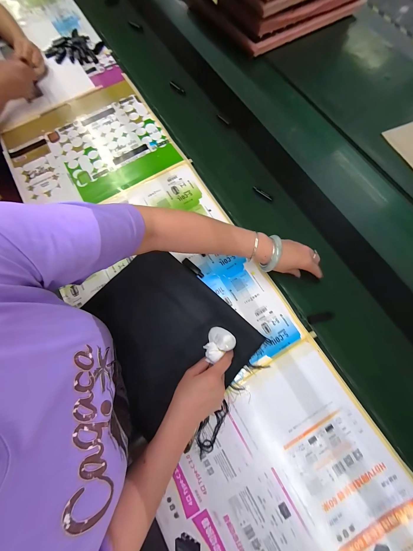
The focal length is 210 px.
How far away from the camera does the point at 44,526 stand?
17.2cm

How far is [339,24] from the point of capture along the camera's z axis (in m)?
0.71

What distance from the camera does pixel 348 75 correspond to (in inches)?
25.68

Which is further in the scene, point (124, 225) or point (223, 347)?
point (223, 347)

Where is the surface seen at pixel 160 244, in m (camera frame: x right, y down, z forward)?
(-0.075, -0.050, 0.343)

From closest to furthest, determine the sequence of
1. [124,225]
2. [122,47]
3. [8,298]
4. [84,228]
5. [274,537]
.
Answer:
1. [8,298]
2. [84,228]
3. [124,225]
4. [274,537]
5. [122,47]

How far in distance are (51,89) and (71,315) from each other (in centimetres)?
73.9

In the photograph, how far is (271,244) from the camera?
38.3 cm

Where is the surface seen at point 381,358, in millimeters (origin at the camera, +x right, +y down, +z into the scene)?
(367, 173, 436)

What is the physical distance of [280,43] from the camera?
64.6 cm

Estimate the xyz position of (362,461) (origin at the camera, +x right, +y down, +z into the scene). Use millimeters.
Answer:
(265, 315, 353)

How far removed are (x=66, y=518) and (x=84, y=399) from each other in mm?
93

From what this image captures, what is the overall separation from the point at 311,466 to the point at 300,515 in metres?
0.07

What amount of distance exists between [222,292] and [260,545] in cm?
41.2

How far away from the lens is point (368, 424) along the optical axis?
0.36 m

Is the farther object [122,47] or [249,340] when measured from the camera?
[122,47]

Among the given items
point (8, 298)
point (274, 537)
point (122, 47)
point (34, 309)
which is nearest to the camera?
point (8, 298)

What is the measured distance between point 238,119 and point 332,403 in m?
0.70

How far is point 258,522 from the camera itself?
338mm

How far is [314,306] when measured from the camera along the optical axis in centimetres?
45.2

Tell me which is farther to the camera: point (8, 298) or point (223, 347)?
point (223, 347)

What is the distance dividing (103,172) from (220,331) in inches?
19.06

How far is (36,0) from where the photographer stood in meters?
0.71
